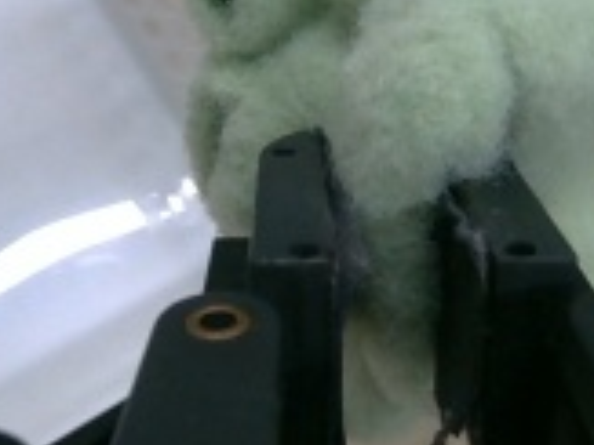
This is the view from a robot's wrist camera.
the camera and the point at x=475, y=304 less than 170mm apart? Answer yes or no.
Yes
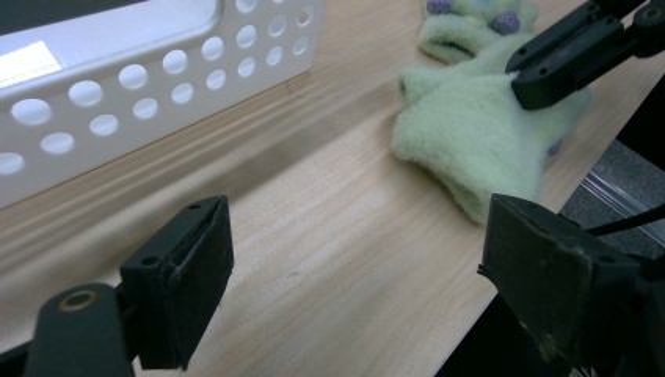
the camera and the point at x=581, y=79 less than 68mm apart? Answer yes or no.
No
